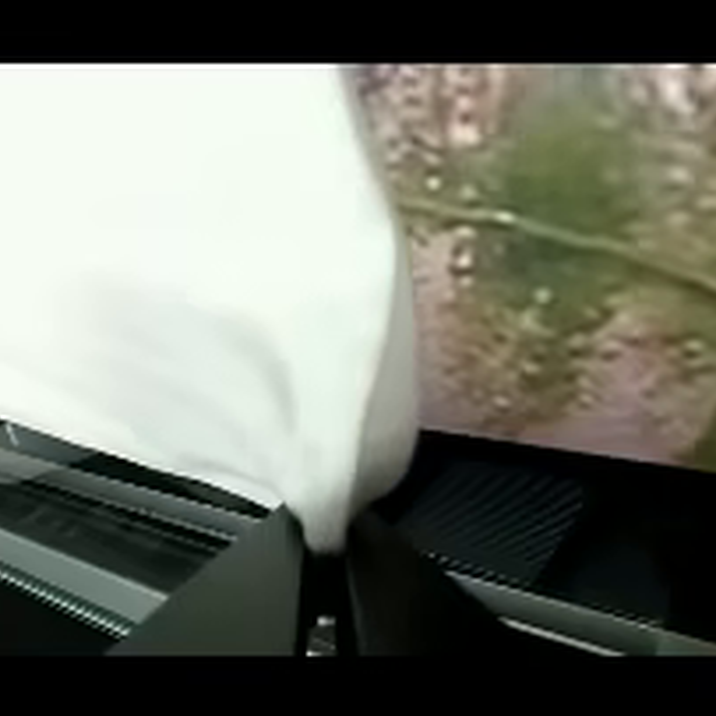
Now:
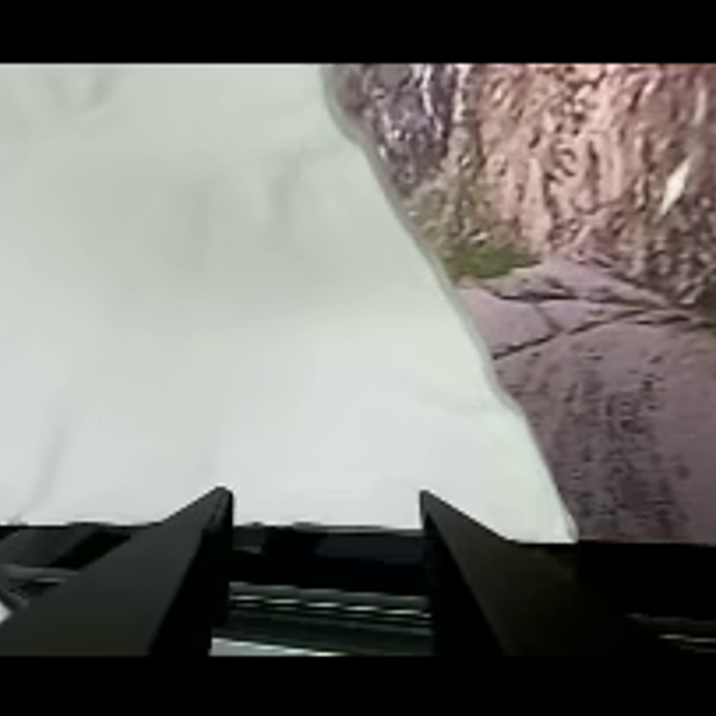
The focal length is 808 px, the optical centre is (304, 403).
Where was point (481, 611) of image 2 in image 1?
on the gripper
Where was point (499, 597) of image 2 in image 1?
on the gripper
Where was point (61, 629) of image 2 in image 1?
on the gripper
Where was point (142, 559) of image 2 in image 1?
on the gripper
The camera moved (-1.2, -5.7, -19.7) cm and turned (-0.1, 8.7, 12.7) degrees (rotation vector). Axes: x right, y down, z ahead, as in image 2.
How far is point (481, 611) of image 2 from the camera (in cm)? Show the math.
Same point in image 1: it moves with the camera, so can't triangulate
Estimated depth ≈ 12.1 cm
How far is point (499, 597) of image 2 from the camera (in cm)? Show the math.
Same point in image 1: it moves with the camera, so can't triangulate
Estimated depth ≈ 11.6 cm
